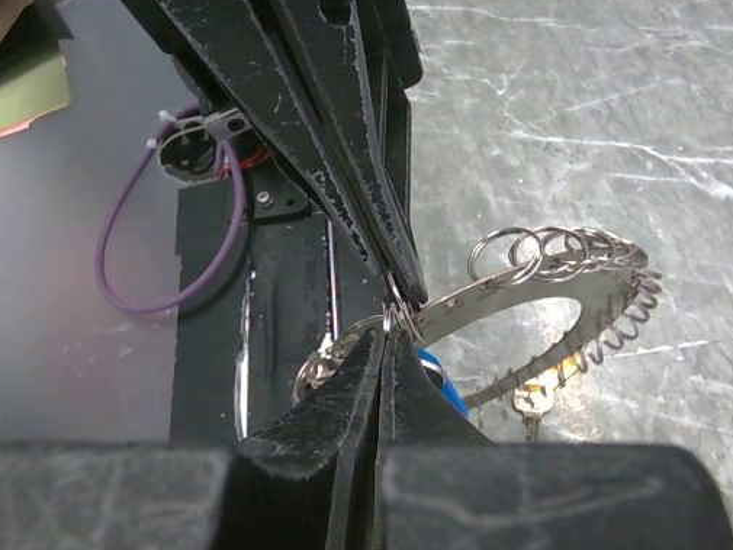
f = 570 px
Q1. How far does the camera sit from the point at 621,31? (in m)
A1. About 0.49 m.

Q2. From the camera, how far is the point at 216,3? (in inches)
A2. About 5 in.

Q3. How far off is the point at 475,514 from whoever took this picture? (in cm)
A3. About 3 cm.

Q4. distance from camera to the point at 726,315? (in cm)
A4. About 36 cm.

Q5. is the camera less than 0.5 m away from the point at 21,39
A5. Nope.

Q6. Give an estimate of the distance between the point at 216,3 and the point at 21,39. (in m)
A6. About 0.63 m.

